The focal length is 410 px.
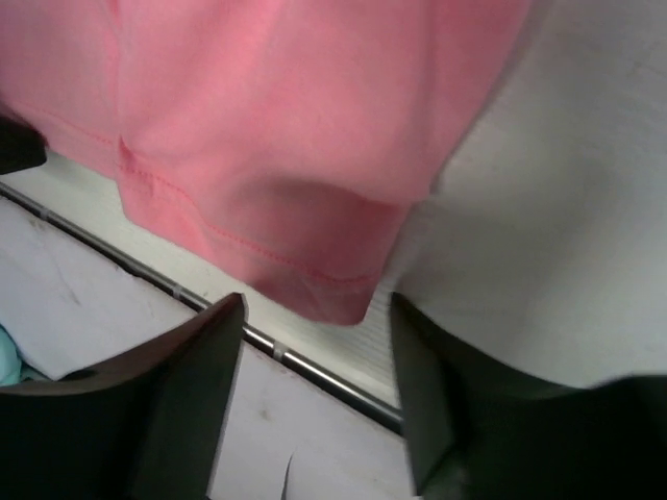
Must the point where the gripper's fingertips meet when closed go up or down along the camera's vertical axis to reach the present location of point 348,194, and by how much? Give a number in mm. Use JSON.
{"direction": "up", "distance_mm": 33}

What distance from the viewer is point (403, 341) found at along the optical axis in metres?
0.117

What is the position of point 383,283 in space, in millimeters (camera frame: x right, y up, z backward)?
(17, -10, -144)

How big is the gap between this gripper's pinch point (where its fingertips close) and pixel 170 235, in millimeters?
62

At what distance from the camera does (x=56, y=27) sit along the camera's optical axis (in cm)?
13.6

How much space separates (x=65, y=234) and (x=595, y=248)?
0.252 metres

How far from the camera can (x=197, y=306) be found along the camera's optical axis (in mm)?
217

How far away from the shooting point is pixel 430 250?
0.125 meters

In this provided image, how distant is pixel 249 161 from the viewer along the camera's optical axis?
119mm

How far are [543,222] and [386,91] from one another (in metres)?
0.052

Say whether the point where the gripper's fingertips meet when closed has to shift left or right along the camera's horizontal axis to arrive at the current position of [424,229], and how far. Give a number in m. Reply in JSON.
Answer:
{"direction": "right", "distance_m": 0.033}

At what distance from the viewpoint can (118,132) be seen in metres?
0.142

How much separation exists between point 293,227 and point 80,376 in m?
0.070

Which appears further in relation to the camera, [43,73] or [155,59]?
[43,73]

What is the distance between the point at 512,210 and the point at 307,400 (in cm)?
16.1

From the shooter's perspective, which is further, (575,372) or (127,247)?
(127,247)

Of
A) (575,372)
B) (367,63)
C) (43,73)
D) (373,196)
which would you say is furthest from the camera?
(43,73)

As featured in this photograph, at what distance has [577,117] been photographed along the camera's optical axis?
8.5 cm

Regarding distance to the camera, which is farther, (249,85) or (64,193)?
(64,193)

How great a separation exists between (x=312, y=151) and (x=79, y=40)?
3.79 inches

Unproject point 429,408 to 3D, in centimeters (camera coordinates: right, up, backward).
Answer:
(2.1, -3.3, -8.7)

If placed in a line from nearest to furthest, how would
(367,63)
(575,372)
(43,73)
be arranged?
(367,63) → (575,372) → (43,73)

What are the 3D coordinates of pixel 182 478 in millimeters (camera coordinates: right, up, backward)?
(-33, -48, -88)

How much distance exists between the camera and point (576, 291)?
0.366 feet

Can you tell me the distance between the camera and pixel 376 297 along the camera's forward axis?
0.151 metres

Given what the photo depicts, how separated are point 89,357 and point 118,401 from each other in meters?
0.400

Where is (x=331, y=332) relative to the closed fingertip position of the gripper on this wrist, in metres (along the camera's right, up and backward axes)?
(0.005, -0.017, -0.029)
